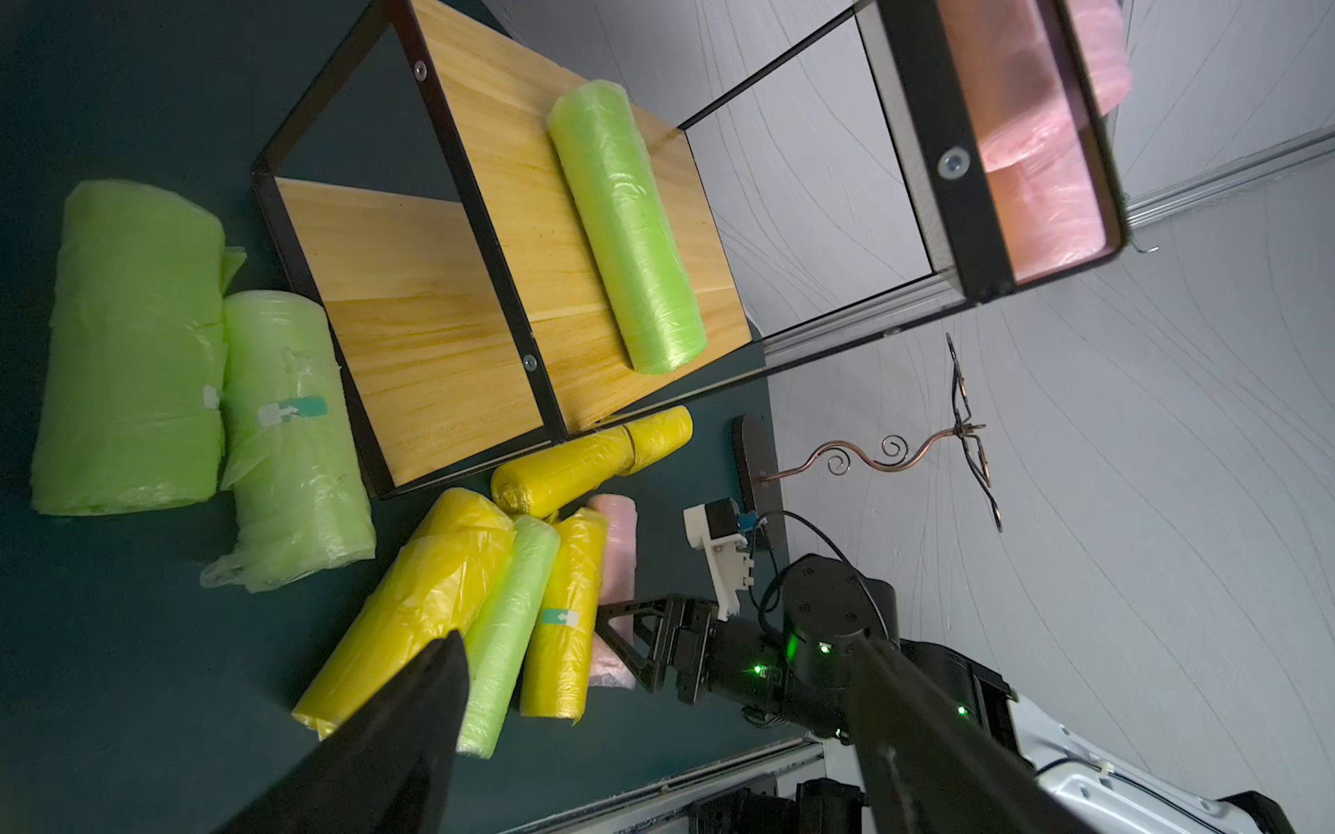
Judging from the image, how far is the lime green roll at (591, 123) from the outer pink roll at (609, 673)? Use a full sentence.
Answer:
From the lime green roll at (591, 123) to the outer pink roll at (609, 673) it is 362 mm.
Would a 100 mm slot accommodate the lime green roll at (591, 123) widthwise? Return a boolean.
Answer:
true
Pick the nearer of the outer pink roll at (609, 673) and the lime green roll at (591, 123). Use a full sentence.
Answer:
Between the outer pink roll at (609, 673) and the lime green roll at (591, 123), the one that comes first in depth is the lime green roll.
